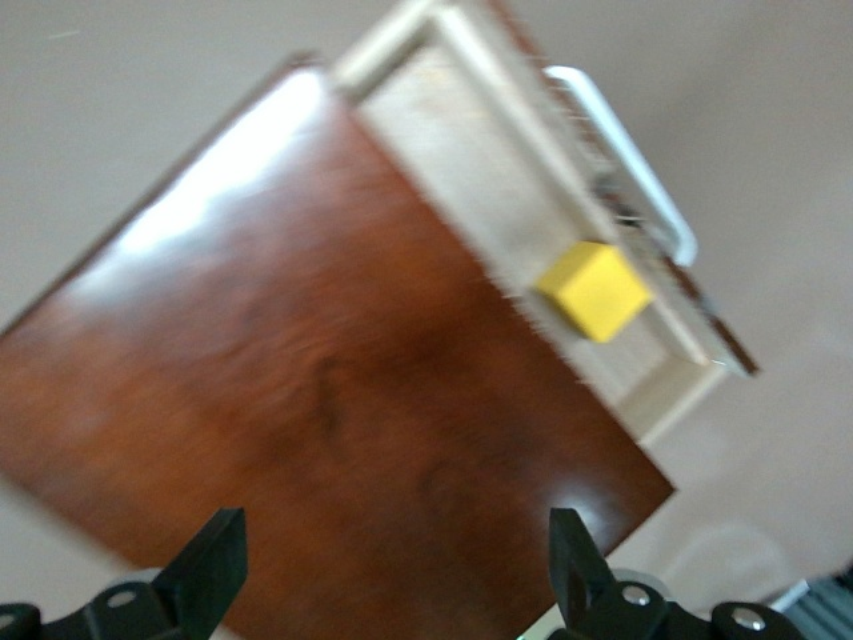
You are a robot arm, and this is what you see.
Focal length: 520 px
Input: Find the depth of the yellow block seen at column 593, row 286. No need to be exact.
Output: That's 35 centimeters.
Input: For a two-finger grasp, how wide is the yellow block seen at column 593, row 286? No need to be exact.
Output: I'd say 7 centimeters.
